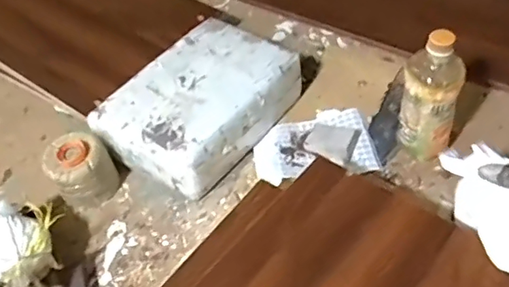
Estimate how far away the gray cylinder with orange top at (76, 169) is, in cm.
76.7
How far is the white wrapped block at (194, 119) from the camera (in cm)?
81.8
